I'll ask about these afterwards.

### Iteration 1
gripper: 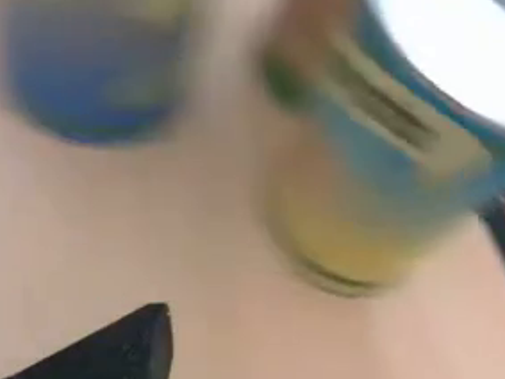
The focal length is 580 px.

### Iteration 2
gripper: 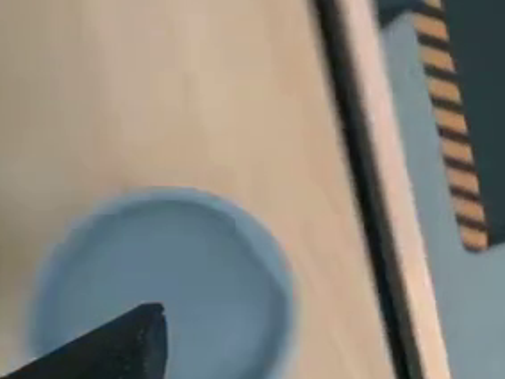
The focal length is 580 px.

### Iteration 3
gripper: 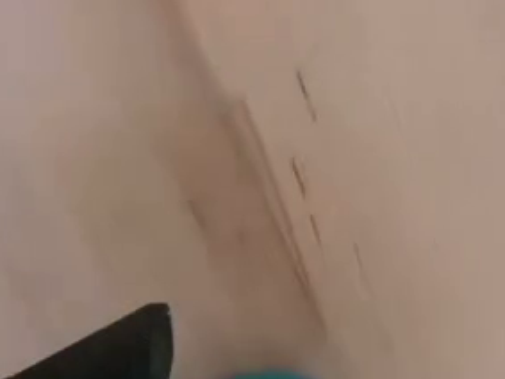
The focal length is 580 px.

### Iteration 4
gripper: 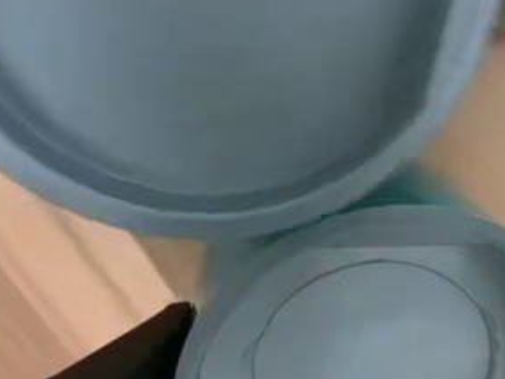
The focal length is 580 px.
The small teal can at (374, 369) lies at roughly 0.09 m from the camera.
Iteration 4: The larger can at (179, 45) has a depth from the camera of 0.07 m.
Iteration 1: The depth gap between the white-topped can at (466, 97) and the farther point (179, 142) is 0.09 m.
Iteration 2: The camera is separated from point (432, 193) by 1.12 m.
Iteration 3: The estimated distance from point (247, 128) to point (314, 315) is 0.05 m.
